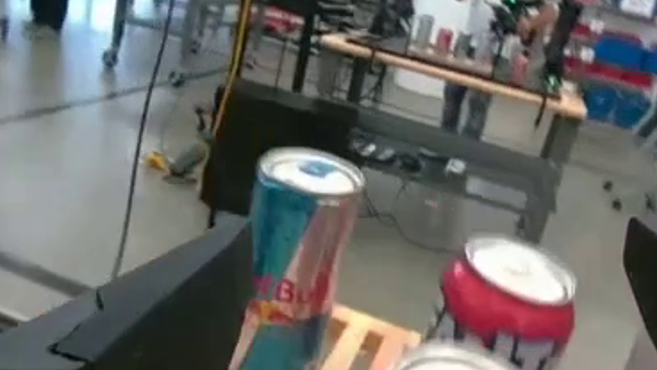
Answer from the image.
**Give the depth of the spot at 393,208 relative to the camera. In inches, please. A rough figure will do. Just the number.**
122

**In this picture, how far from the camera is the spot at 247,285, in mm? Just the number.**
107

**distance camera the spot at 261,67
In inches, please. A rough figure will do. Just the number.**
134

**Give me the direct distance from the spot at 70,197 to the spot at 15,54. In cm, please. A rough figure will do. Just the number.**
222

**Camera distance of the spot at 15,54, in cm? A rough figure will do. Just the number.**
425

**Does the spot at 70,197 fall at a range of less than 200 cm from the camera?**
no

